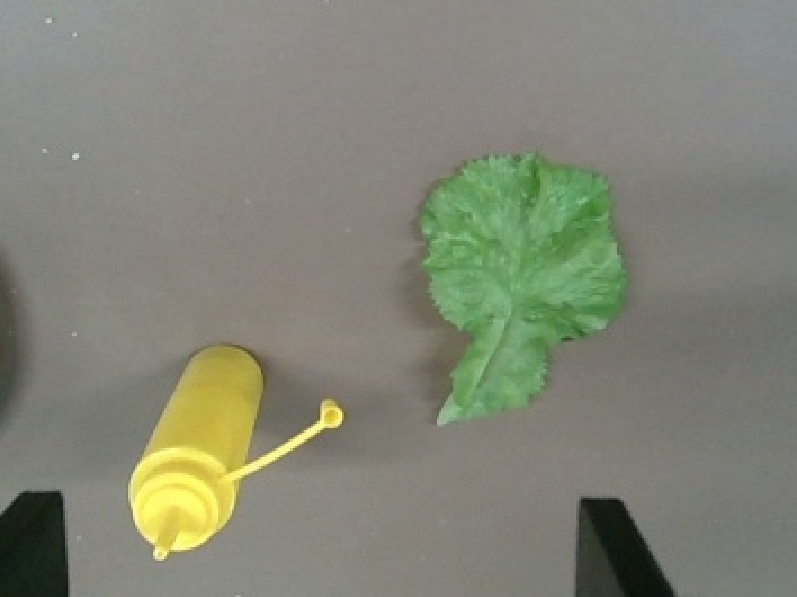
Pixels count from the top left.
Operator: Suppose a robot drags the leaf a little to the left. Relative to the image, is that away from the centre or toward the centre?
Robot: toward the centre
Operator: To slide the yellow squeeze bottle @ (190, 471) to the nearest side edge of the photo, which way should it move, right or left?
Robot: left
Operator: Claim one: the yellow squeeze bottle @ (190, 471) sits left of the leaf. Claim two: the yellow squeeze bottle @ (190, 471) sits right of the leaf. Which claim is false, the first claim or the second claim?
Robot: the second claim
